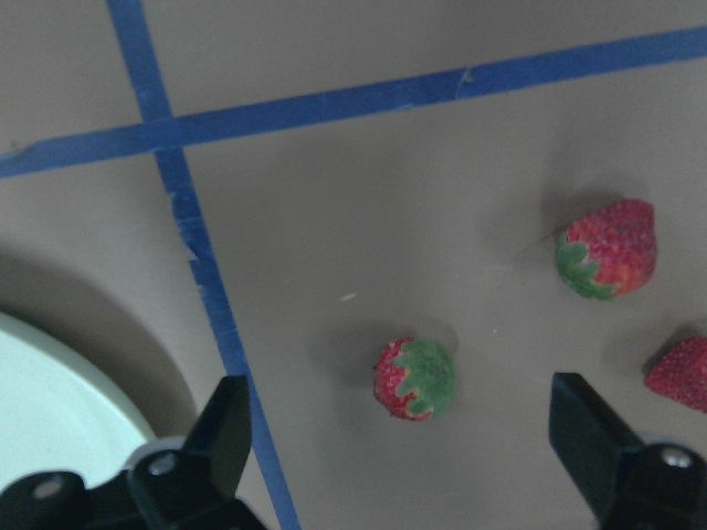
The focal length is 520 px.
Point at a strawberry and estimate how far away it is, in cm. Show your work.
Location: (604, 251)
Edge pixels: (594, 211), (626, 291)
Apparent size = √((626 - 594)² + (291 - 211)²) = 86 px
Real size ≈ 2.9 cm
Depth = focal length · real size / apparent size = 520 · 2.9 / 86 = 17.5 cm
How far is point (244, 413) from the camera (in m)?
0.138
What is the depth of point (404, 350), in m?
0.196
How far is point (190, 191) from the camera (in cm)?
17.5
